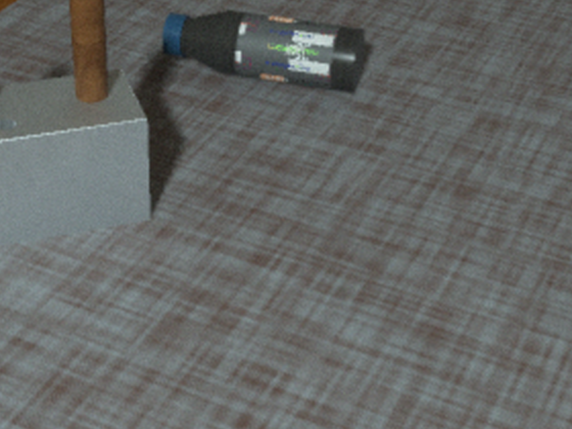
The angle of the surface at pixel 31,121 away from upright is 90°.
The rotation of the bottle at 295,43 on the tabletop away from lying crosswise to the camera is 14°.
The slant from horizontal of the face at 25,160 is 90°.
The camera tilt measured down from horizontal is 35°.
